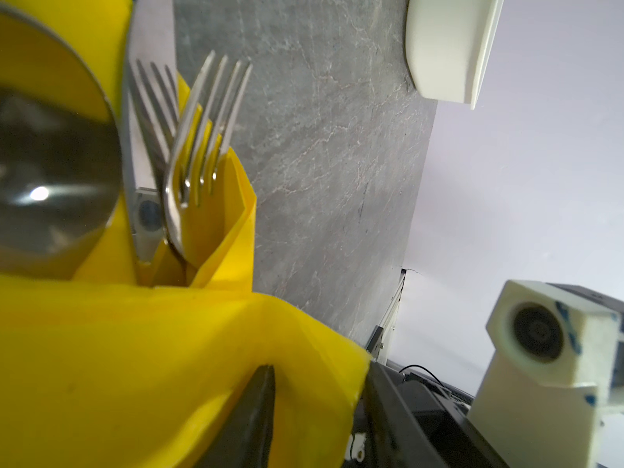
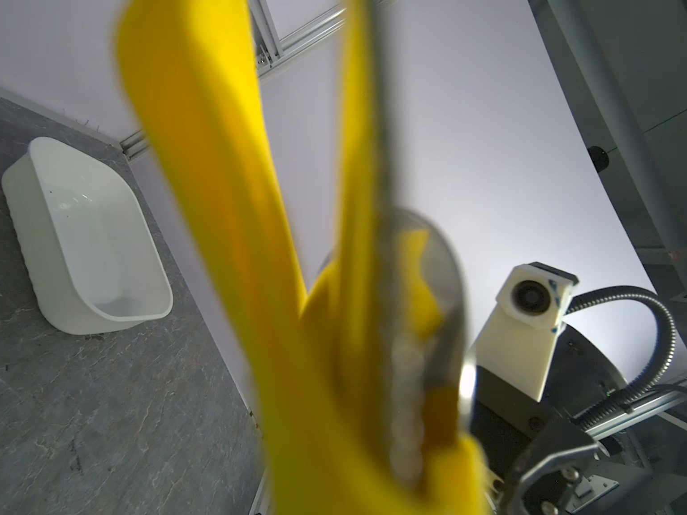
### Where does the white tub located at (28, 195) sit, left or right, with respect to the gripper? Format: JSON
{"result": "left"}

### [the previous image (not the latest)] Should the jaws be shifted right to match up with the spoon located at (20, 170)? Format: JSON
{"result": false}

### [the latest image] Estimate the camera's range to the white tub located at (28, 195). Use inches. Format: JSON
{"result_in": 13.6}

